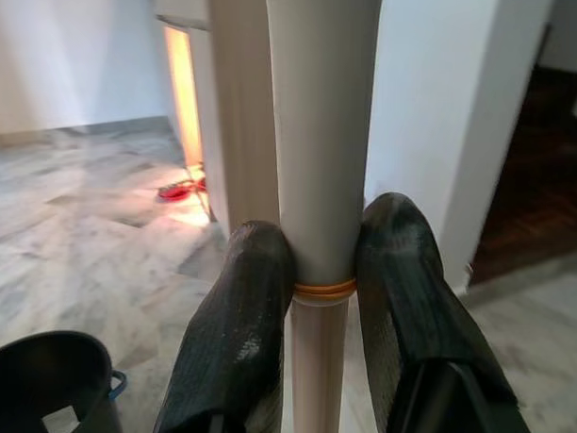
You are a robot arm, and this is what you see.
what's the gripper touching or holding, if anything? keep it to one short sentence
its two dark fingers are around a pale vertical pole with an orange ring on it.

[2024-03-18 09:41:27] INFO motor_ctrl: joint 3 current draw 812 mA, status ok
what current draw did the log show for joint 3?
812 mA

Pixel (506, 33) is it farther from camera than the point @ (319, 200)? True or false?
true

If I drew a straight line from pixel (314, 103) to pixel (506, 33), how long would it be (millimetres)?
953 millimetres

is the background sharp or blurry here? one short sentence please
the background looks soft and blurry.

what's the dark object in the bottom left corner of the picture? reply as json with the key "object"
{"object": "black bucket"}

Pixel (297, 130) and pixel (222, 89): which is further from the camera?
pixel (222, 89)

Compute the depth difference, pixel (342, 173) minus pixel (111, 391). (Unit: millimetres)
-630 millimetres

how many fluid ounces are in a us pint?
16 fluid ounces

